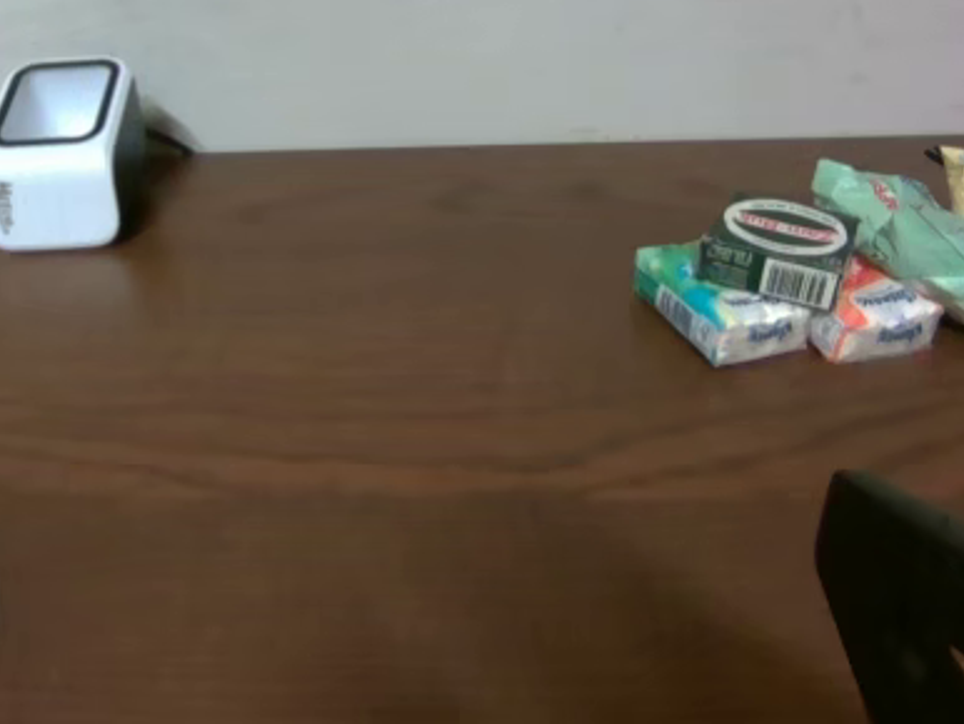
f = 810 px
The lateral offset of the dark green box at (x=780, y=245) from the gripper fingertips is seven inches to the right.
Right now, the pale green packet at (x=920, y=245) is fifteen inches from the gripper tips.
Along where the gripper points, the separation between its tips and the dark green box is eleven inches.
